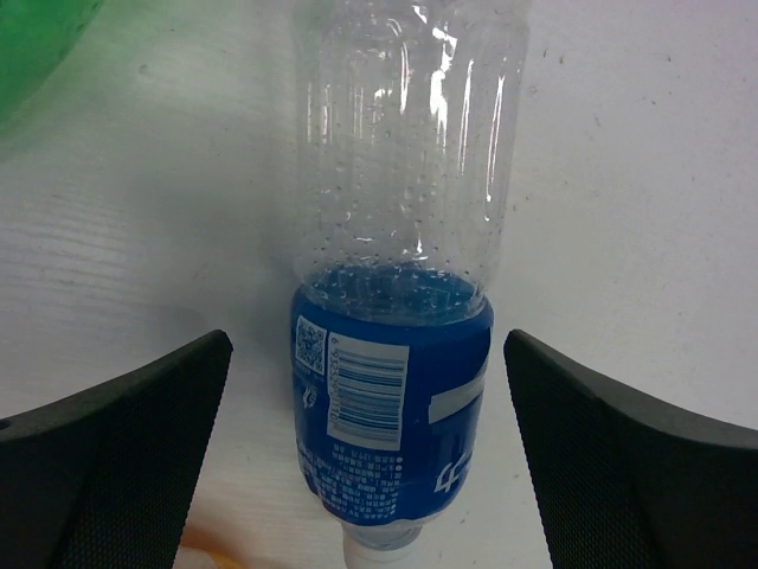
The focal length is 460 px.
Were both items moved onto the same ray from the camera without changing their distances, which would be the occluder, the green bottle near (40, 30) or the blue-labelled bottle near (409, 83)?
the green bottle
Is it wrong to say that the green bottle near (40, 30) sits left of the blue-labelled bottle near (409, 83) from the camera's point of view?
no
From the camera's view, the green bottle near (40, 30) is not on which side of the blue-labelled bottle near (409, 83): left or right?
right
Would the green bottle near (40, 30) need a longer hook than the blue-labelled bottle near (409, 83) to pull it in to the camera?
no
